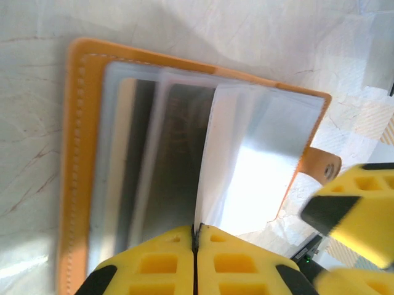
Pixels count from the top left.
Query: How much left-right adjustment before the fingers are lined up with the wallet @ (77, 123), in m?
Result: 0.036 m to the left
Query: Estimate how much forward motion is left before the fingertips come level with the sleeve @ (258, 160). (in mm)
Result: About 74 mm
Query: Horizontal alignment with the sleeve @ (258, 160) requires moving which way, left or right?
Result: Right
